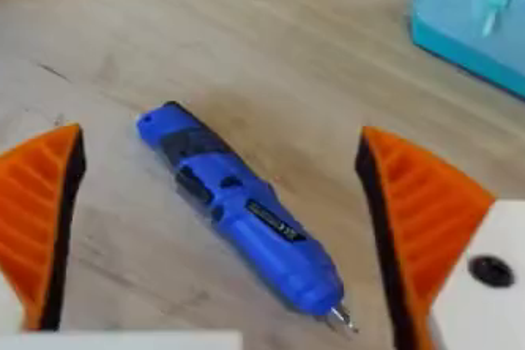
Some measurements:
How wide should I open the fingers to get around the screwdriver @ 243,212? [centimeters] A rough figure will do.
5 cm

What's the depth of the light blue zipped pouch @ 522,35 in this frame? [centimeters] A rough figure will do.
57 cm

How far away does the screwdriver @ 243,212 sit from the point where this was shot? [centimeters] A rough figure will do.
43 cm

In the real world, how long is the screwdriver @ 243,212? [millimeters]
234 mm

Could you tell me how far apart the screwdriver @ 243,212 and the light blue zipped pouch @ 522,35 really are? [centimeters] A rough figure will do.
35 cm

